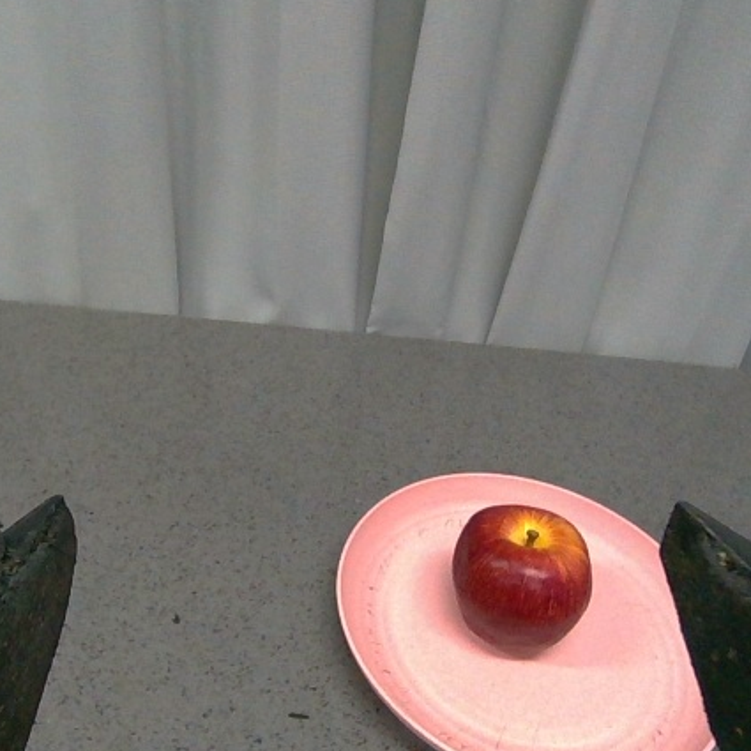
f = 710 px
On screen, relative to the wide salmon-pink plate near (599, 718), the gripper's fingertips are higher.
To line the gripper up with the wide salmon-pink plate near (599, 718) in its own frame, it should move 6 inches right and 11 inches down.
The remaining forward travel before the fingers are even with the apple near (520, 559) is 8 inches.
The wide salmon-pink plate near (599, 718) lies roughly 14 inches from the fingertips.
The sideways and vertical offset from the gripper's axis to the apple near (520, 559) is 4 inches right and 8 inches down.
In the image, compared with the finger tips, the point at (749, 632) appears lower.
